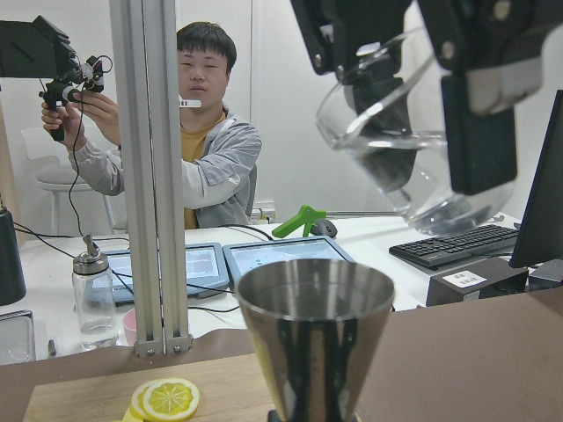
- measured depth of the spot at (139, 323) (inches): 20
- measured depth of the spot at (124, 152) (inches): 17
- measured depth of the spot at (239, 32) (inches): 89
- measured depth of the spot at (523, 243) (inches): 30
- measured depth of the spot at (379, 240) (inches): 47
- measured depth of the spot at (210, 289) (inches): 33
